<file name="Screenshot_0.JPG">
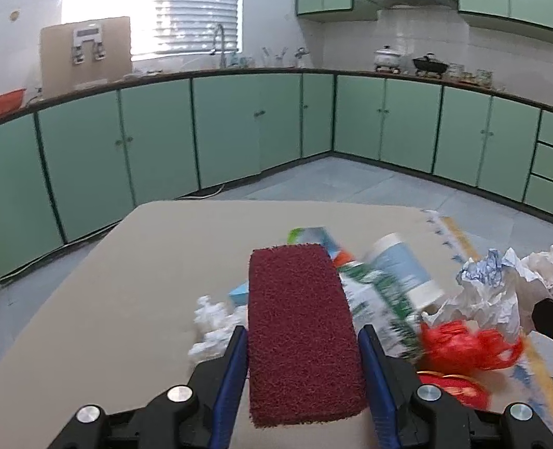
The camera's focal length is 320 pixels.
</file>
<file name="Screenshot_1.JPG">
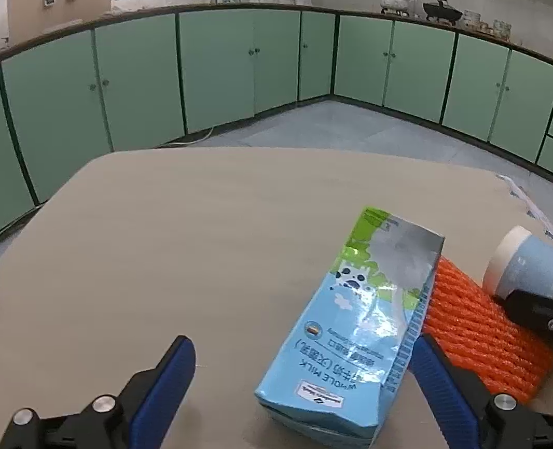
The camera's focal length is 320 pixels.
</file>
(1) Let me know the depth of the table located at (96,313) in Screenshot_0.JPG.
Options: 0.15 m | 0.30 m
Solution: 0.30 m
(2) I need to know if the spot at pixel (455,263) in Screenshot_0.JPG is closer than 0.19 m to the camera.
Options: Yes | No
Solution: No
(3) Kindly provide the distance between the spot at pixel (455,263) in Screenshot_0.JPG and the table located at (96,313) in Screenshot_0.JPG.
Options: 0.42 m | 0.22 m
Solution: 0.42 m
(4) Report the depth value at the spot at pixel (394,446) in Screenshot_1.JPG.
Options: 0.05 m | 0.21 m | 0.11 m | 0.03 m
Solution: 0.11 m
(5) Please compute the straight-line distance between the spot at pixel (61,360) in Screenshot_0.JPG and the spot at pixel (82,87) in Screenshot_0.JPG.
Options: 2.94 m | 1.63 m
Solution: 1.63 m
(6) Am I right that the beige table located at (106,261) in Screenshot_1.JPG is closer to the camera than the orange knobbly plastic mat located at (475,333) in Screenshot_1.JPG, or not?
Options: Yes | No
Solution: No
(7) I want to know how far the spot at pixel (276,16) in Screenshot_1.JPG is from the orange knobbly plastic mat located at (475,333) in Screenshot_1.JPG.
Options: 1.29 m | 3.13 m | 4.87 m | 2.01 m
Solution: 2.01 m
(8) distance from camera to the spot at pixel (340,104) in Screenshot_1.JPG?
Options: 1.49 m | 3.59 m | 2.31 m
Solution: 2.31 m
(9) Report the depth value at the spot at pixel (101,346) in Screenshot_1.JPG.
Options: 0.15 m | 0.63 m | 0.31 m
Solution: 0.15 m
